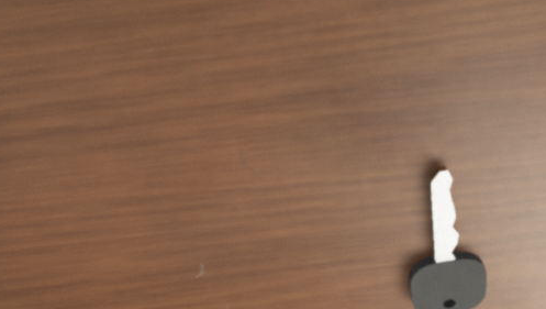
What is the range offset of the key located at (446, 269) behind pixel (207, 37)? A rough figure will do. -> 3 centimetres
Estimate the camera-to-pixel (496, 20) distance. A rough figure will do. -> 12 centimetres
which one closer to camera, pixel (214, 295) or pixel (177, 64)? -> pixel (177, 64)
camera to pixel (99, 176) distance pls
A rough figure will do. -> 15 centimetres
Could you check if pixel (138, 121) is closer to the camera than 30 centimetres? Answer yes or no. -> yes
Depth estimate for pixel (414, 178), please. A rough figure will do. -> 15 centimetres
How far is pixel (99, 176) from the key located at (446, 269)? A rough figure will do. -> 10 centimetres
